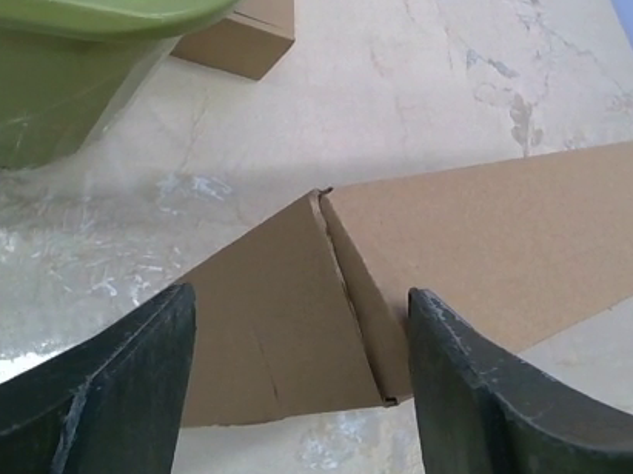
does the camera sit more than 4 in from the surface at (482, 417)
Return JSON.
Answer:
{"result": false}
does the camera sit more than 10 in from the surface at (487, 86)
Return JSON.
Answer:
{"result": true}
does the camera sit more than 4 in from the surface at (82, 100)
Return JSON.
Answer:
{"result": true}
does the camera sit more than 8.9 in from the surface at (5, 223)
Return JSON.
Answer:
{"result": true}
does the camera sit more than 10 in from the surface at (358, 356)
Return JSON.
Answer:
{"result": false}
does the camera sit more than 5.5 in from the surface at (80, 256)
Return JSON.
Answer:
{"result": true}
